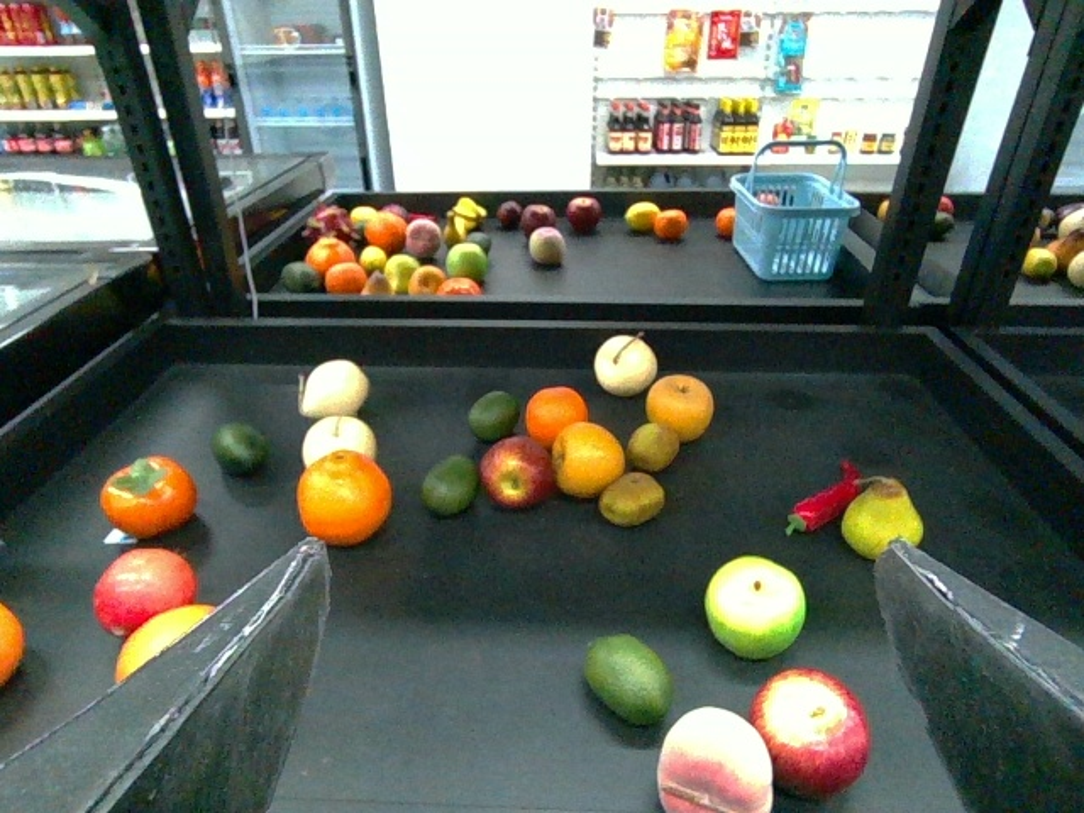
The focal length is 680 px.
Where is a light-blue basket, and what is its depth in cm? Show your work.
Location: (788, 241)
Endpoints: (737, 210), (857, 210)
Apparent span = 857 - 737 = 120 px
Real span ≈ 24.2 cm
Depth = focal length * real span / apparent span = 680 * 24.2 / 120 = 137.1 cm
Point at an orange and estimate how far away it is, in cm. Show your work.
Location: (344, 492)
Endpoints: (309, 532), (377, 464)
Apparent span = sqrt((377 - 309)^2 + (532 - 464)^2) = 96 px
Real span ≈ 9.5 cm
Depth = focal length * real span / apparent span = 680 * 9.5 / 96 = 67.3 cm
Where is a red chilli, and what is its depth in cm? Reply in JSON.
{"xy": [818, 508], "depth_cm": 71.6}
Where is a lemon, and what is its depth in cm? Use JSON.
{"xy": [641, 215], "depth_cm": 165.8}
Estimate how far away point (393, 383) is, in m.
1.001
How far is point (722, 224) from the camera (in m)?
1.603
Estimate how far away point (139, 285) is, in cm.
101.4
